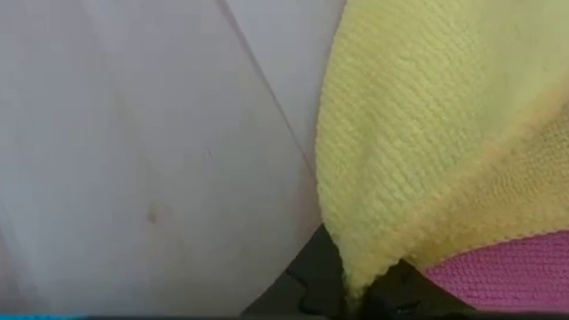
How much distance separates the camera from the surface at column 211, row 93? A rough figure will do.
12 centimetres or so.

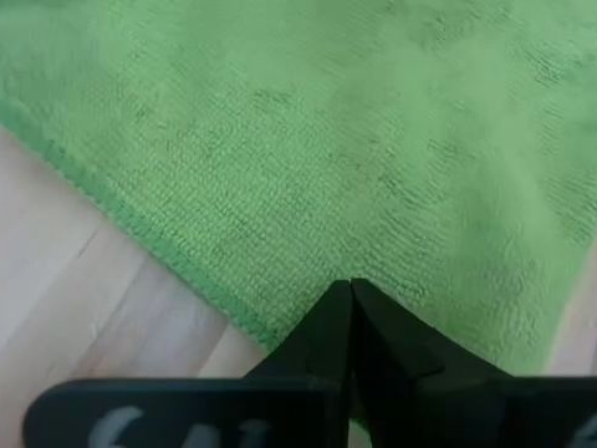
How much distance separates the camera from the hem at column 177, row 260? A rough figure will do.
10 centimetres or so.

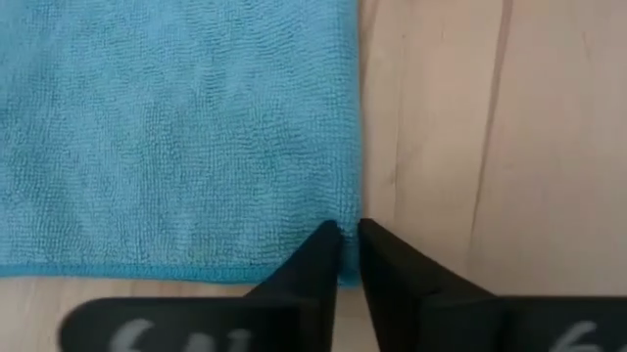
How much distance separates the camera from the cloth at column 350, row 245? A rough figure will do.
10 centimetres or so.

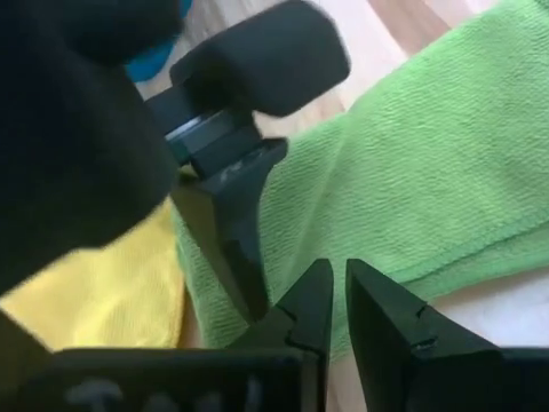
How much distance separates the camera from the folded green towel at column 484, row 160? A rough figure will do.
14 centimetres or so.

